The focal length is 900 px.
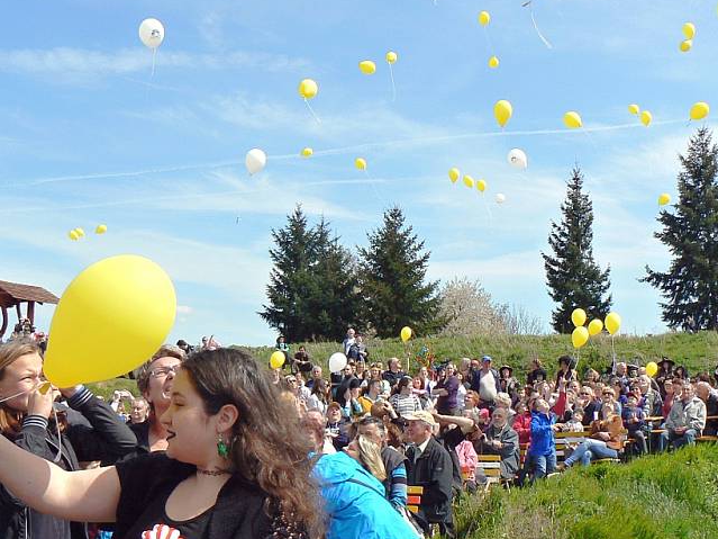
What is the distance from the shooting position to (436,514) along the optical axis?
8.78 m

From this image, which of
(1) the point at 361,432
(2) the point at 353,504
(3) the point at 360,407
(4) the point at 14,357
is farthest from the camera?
(3) the point at 360,407

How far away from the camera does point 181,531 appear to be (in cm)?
234

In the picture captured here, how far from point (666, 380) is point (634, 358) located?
13081mm

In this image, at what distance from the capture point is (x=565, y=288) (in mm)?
46629

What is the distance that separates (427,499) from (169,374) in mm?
5143

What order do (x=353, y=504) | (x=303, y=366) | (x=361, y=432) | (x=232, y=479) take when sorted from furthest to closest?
(x=303, y=366) > (x=361, y=432) > (x=353, y=504) > (x=232, y=479)

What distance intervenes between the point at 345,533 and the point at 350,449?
2.09 metres

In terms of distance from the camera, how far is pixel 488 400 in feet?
59.9

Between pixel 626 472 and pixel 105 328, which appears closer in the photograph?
pixel 105 328

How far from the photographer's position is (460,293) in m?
58.2

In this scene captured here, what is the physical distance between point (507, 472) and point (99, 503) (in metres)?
10.4

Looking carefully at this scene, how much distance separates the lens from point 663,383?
65.3 feet

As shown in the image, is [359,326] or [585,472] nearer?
[585,472]

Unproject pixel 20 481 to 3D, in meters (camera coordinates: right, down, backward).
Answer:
(-0.92, 0.58, -2.49)

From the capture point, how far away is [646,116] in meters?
13.2

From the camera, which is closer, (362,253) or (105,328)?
(105,328)

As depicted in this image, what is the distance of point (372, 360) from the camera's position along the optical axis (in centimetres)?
3251

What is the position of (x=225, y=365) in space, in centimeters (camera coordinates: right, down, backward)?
(-38, 27, -254)

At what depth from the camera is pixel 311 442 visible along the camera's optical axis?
2629mm

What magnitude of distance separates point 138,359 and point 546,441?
35.4ft

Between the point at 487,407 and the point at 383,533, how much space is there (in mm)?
13305

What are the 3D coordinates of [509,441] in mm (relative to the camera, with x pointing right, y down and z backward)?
(2135, 2437, -12744)
